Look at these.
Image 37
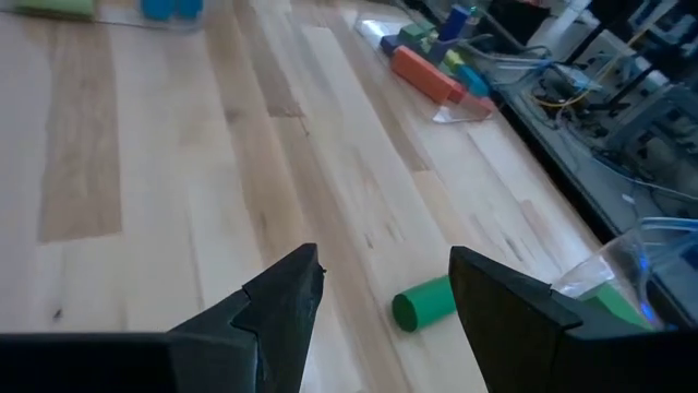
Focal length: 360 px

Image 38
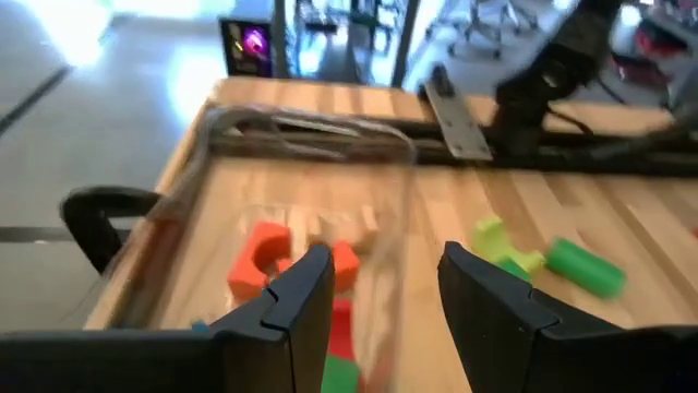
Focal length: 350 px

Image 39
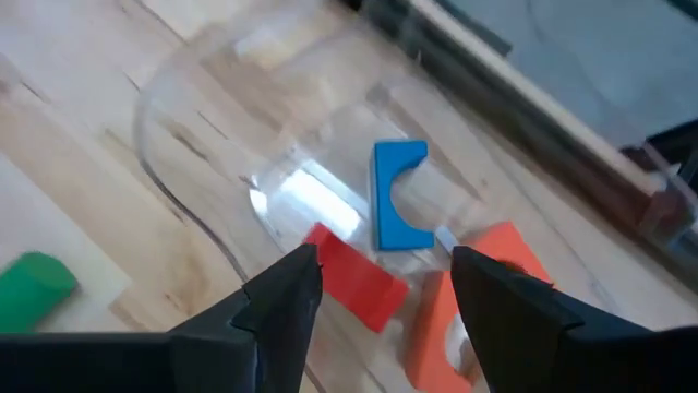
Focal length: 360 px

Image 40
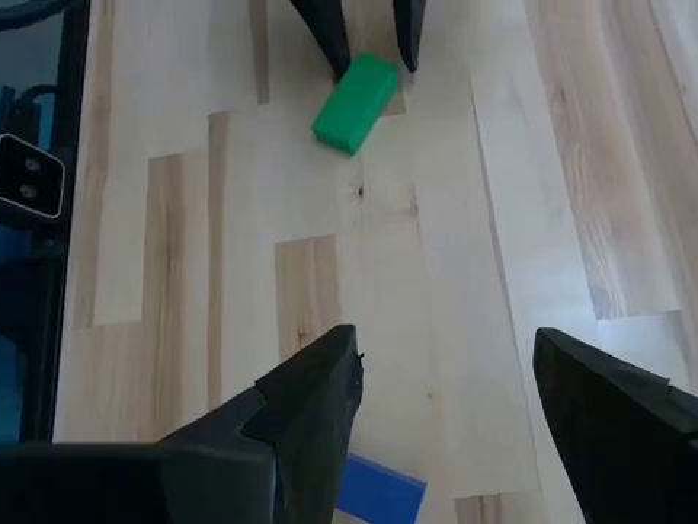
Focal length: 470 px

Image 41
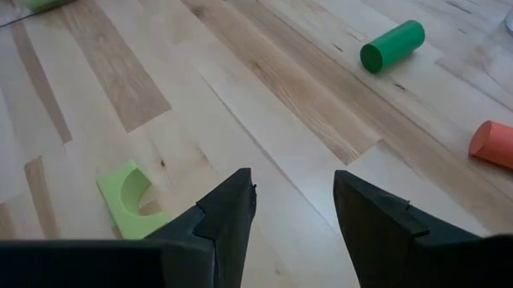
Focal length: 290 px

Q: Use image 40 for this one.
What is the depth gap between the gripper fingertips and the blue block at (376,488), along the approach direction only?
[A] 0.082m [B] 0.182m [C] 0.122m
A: [A]
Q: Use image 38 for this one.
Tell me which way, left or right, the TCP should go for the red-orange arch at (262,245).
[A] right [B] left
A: [B]
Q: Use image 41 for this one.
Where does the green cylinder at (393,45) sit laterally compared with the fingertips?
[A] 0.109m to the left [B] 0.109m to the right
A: [B]
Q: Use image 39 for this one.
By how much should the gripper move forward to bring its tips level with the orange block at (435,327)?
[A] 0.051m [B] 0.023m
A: [A]
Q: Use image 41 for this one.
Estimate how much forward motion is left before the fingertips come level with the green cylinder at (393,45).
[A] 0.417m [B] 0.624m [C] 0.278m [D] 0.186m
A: [D]
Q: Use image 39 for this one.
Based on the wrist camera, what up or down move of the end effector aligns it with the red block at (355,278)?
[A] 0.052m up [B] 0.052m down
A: [B]
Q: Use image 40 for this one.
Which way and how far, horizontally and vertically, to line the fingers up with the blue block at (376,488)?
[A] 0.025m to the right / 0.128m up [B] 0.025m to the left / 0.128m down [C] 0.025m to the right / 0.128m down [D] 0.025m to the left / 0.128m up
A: [B]
